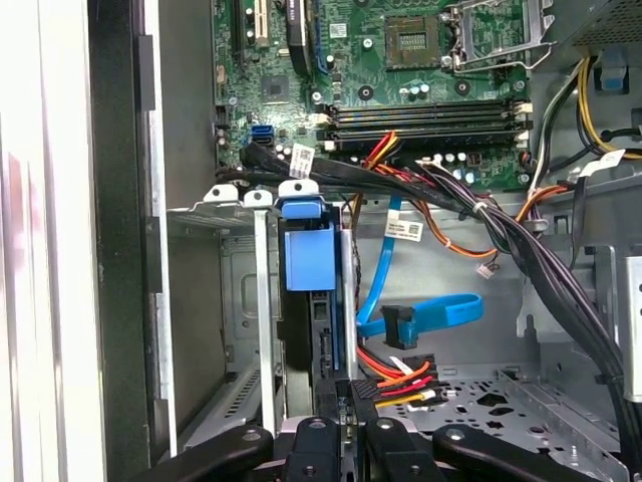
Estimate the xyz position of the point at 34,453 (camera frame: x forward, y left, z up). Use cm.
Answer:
(34.1, 24.6, -18.0)

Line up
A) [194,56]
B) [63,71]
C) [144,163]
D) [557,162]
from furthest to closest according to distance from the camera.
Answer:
[63,71] → [557,162] → [194,56] → [144,163]

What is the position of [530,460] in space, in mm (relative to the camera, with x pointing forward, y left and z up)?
(95, -51, -52)

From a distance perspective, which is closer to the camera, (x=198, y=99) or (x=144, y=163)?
(x=144, y=163)

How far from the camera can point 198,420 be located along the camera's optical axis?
0.723 feet

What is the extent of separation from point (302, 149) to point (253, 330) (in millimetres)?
161

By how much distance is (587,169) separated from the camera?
237 millimetres

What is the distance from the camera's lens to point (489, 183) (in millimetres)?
306

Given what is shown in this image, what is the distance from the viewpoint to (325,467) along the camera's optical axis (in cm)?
8.8

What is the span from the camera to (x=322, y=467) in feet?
0.288

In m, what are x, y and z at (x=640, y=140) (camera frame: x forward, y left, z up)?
(0.306, -0.250, 0.082)

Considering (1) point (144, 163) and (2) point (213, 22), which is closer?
(1) point (144, 163)

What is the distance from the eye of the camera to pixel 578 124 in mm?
286

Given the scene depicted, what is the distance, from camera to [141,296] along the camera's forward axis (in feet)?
0.521

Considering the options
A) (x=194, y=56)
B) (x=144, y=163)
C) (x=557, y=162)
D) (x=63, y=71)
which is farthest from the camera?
(x=63, y=71)

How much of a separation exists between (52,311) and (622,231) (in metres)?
0.418

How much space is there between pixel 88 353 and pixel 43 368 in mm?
43

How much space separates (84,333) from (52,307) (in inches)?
1.43

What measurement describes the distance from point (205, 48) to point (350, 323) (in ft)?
0.796

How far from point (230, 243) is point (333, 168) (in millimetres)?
127

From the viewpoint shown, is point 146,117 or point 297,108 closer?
point 146,117

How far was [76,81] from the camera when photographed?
340 mm

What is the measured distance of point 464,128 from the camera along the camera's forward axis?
300 millimetres
